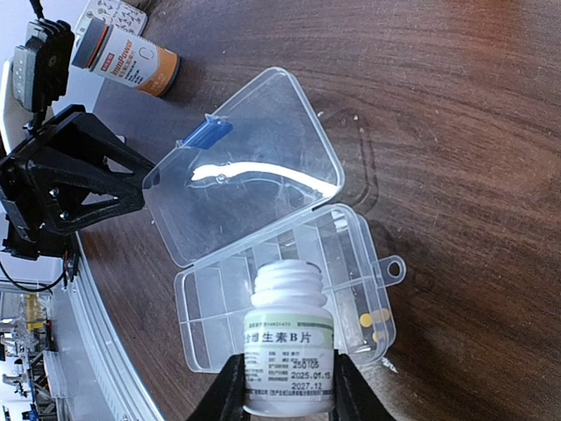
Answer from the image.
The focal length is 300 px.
Q1. How far away does pixel (458, 267) sit from the point where this was shot?
A1. Maybe 0.097 meters.

Q2. From the camera, how far is pixel (64, 274)?
A2. That's 0.485 meters.

Q3. How far back is pixel (230, 215) relative to pixel (456, 117), as seen by the camera?
A3. That's about 0.062 meters.

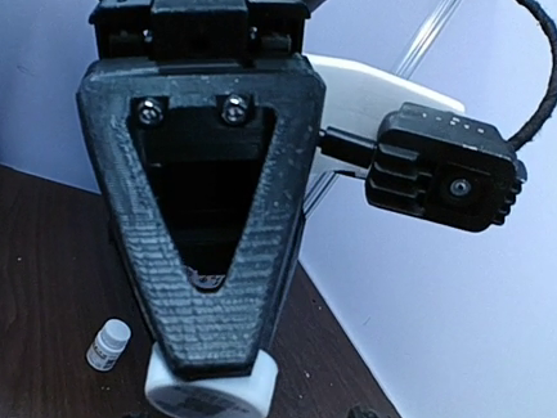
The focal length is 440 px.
Q4. How far away does pixel (174, 399) sit from the point where this was shot?
A4. Maybe 0.080 meters.

Q5. From the camera, how far is pixel (485, 407)?
A5. That's 0.618 meters.

Q6. How far back is pixel (441, 323) relative to pixel (46, 190), as seen by the camera?
A6. That's about 0.101 meters.

